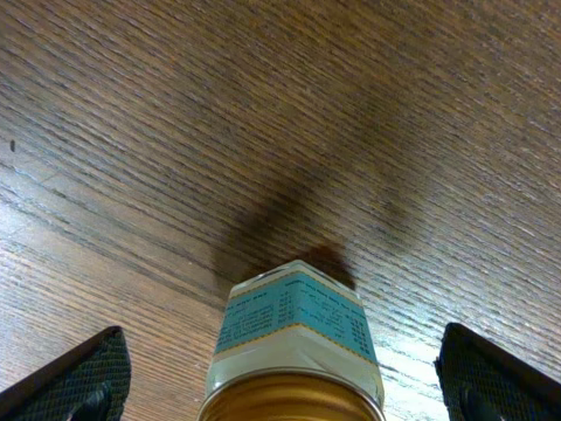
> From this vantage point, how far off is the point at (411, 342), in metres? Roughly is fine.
Roughly 0.12 m from the viewpoint.
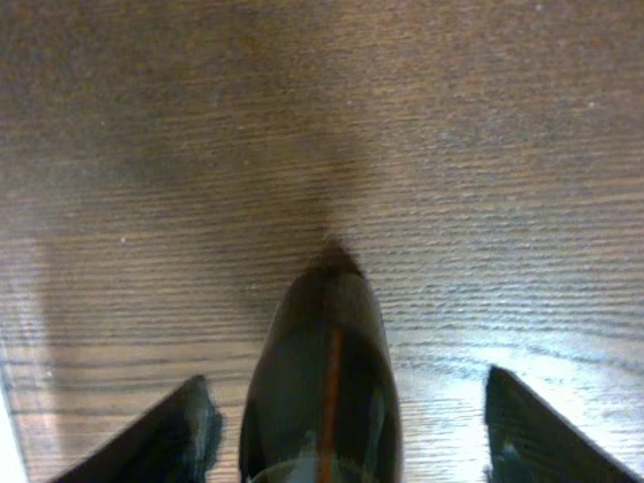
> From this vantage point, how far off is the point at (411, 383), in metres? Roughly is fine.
Roughly 0.16 m from the viewpoint.
